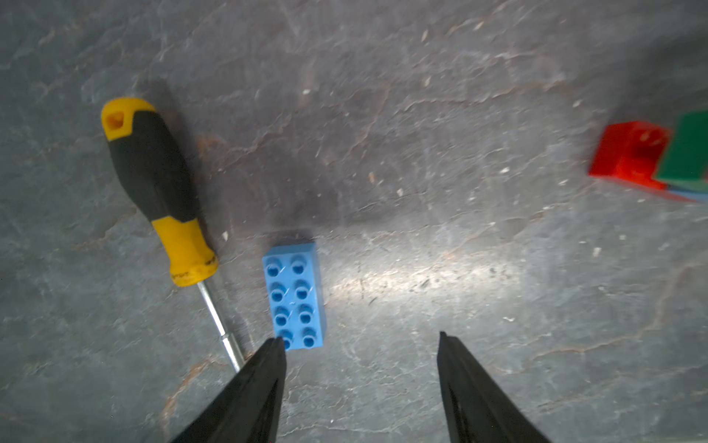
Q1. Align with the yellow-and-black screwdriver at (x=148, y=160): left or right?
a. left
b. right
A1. a. left

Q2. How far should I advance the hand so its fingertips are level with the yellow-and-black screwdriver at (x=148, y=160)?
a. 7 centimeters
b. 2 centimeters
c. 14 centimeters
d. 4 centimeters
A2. a. 7 centimeters

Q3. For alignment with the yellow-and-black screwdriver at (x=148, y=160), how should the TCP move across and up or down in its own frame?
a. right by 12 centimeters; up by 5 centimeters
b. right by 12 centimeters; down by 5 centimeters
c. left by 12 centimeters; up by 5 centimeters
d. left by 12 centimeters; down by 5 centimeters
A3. c. left by 12 centimeters; up by 5 centimeters

